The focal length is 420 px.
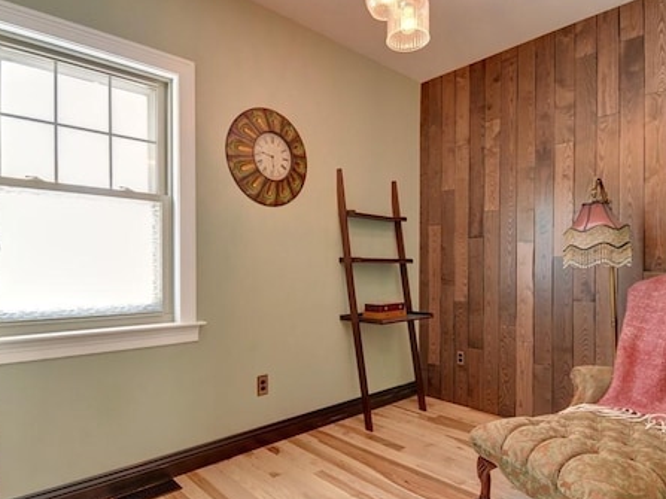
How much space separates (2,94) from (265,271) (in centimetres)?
146

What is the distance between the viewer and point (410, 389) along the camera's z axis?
3384mm

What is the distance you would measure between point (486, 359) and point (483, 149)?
156 cm

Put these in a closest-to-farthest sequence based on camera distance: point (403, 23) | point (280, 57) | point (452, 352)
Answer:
point (403, 23) < point (280, 57) < point (452, 352)

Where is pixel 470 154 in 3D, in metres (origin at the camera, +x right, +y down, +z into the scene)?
(1.05, -0.72, 3.25)

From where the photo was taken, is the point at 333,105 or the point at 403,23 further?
the point at 333,105

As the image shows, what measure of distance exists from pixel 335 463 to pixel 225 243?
1.37 m

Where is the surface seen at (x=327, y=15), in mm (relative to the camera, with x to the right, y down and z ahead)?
(-35, -1439, 2707)

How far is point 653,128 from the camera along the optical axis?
8.01 feet

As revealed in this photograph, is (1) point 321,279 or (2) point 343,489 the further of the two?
(1) point 321,279

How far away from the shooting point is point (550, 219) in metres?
2.80

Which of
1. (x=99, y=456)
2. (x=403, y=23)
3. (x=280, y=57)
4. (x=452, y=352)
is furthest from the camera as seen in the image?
(x=452, y=352)

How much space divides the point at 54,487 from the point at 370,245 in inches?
91.7

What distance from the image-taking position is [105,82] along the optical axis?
2113mm

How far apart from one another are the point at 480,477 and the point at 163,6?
2.74 meters

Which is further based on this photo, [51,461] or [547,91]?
[547,91]

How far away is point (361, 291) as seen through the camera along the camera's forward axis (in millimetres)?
3112

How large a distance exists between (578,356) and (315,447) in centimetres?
175

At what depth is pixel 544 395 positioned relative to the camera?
9.04ft

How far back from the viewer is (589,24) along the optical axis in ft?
8.88

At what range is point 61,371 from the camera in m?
1.82

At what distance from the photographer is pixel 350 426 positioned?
9.09 feet

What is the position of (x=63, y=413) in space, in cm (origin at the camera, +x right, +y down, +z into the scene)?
(-119, 73, 182)
